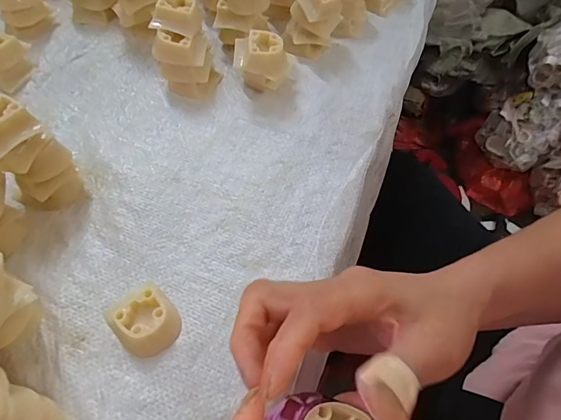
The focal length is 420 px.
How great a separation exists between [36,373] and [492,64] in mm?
1257

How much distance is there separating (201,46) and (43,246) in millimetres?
210

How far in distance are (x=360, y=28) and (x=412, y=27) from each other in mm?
64

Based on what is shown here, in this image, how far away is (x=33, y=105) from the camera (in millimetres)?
372

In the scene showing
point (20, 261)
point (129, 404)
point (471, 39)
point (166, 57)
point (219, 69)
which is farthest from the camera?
point (471, 39)

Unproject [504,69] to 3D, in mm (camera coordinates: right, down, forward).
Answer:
(615, -385, 1162)

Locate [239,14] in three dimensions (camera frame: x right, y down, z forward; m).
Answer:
(-0.037, -0.177, 0.379)

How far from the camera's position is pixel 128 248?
29.9cm

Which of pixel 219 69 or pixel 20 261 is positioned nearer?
pixel 20 261

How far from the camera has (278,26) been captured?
44.4 cm

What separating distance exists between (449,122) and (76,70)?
116.7 centimetres

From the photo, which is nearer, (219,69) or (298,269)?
(298,269)

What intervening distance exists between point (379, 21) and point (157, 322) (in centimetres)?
37.8

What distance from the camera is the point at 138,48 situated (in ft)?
1.395

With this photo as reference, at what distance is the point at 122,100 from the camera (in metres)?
0.379

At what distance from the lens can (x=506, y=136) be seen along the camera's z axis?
108.2 centimetres

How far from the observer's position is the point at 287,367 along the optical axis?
16.8 cm

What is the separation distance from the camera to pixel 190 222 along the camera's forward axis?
12.34 inches

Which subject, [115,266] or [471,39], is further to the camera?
[471,39]

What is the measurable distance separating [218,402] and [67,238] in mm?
162

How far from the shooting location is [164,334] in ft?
0.839

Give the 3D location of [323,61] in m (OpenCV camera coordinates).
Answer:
(0.042, -0.146, 0.412)

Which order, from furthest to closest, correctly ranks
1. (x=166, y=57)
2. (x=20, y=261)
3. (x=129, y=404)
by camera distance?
(x=166, y=57)
(x=20, y=261)
(x=129, y=404)
